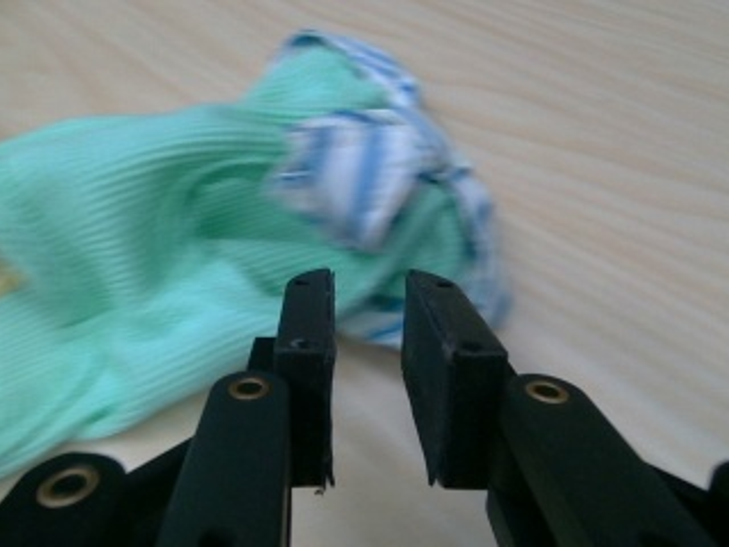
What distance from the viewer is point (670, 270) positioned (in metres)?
0.16

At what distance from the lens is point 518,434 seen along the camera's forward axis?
0.214ft

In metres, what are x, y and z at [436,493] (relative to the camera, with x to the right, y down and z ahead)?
(0.018, 0.058, 0.132)

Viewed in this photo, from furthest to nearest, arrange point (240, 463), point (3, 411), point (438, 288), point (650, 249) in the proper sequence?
point (650, 249) > point (3, 411) > point (438, 288) > point (240, 463)

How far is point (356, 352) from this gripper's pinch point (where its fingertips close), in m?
0.04

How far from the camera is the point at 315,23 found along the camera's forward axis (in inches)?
9.20

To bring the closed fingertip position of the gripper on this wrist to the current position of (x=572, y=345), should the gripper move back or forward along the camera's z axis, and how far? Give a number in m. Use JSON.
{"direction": "forward", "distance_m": 0.040}

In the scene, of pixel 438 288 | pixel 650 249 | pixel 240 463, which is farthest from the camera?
pixel 650 249

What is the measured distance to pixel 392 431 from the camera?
140 millimetres

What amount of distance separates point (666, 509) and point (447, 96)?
0.595 ft

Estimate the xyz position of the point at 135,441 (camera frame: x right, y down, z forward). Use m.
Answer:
(-0.064, 0.047, 0.132)

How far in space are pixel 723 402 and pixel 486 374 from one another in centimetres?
10.9

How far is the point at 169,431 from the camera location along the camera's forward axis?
0.13 meters

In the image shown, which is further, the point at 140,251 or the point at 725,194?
the point at 725,194

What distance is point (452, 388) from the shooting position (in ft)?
0.24

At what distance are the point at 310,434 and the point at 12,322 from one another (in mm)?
135

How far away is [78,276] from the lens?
0.14 metres

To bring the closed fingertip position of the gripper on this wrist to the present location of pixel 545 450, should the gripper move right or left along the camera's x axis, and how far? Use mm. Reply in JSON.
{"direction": "right", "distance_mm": 23}

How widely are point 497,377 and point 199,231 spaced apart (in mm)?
109

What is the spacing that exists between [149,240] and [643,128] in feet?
0.59

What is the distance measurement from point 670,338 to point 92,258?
0.17 metres

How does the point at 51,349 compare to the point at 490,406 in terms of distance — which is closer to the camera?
the point at 490,406

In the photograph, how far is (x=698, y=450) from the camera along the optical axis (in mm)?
137

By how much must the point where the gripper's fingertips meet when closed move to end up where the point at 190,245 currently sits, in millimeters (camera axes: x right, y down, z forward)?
(-53, -15, 37)

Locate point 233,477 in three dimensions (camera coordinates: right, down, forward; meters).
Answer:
(-0.014, 0.022, 0.052)

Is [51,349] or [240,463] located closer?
[240,463]

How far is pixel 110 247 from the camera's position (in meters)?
0.13
